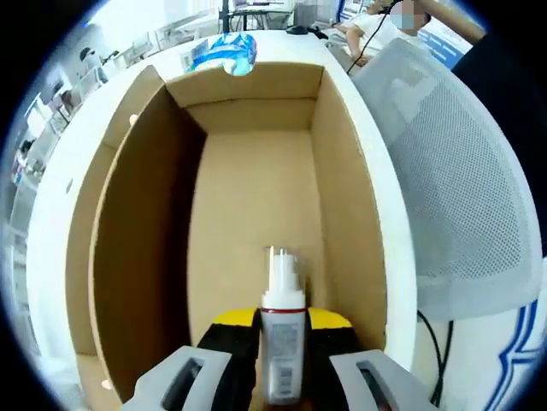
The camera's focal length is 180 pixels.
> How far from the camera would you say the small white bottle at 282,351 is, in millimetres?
88 millimetres
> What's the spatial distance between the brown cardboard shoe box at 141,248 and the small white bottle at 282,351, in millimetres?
123 millimetres
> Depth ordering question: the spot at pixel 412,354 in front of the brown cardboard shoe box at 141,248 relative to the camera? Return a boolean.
false
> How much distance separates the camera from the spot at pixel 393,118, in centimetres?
21.0 centimetres
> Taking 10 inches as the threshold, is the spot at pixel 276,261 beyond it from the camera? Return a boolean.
false
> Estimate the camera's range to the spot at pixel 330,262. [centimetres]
14.2 centimetres
